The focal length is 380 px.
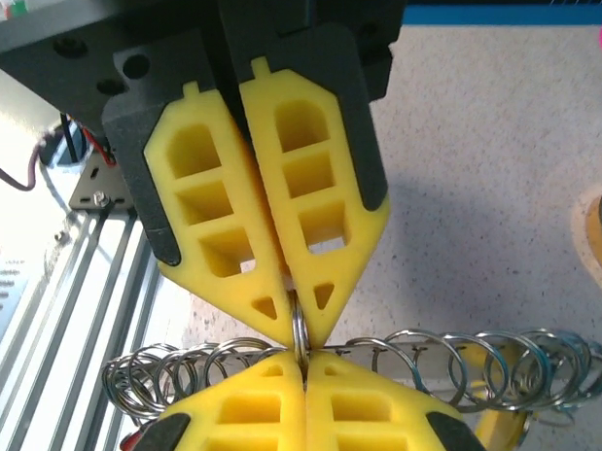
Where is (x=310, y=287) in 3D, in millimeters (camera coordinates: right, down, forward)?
(2, 14, 85)

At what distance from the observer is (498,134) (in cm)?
42.4

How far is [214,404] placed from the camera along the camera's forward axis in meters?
0.07

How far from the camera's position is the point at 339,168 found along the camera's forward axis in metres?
0.08

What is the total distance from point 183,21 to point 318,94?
0.04m

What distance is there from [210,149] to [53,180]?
1.301 feet

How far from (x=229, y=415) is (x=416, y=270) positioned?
28.8cm

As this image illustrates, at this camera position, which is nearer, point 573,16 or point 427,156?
point 427,156

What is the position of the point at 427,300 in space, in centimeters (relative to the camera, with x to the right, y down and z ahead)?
(10.6, 6.3, 31.8)

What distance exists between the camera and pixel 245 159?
85 mm

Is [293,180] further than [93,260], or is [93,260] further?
[93,260]

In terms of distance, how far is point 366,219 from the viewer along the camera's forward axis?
83 mm

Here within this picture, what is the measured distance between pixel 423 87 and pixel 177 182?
1.500 feet

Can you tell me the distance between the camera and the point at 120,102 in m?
0.08

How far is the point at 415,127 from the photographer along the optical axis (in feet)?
1.42

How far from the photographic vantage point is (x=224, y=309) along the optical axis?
0.09 m

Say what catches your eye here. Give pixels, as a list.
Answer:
- yellow tag (502, 433)
- ring (300, 329)
